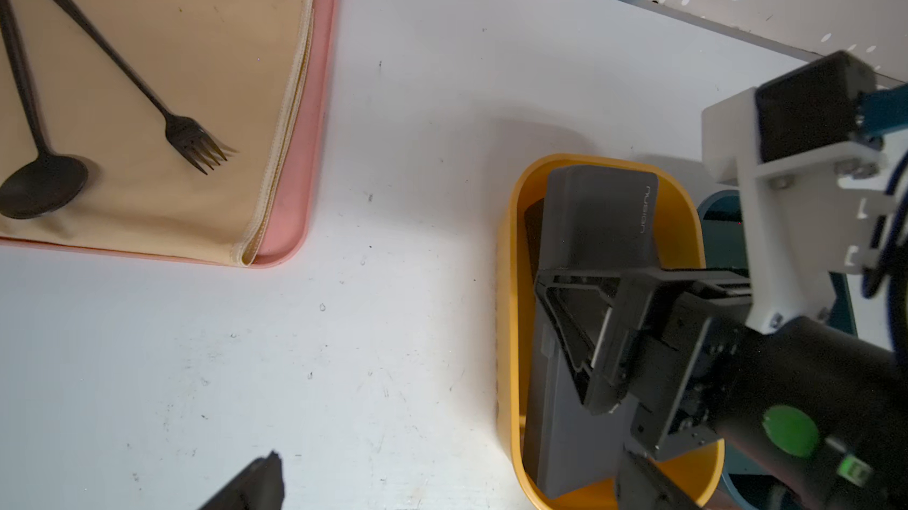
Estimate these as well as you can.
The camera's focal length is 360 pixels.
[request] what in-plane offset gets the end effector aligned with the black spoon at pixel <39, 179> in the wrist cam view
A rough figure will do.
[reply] It needs 0.27 m left and 0.03 m up.
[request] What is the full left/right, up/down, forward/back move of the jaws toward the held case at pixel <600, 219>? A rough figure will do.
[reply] Move the gripper 0.09 m right, 0.02 m up and 0.14 m forward.
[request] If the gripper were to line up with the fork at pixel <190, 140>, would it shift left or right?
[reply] Left for the fork at pixel <190, 140>.
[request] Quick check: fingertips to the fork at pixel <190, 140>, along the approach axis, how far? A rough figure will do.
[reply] 0.22 m.
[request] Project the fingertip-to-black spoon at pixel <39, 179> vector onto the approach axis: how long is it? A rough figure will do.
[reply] 0.18 m along the approach axis.
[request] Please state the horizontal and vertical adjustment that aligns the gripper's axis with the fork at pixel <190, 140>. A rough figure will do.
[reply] To line the gripper up with the fork at pixel <190, 140> in its own frame, it should move 0.19 m left and 0.04 m up.
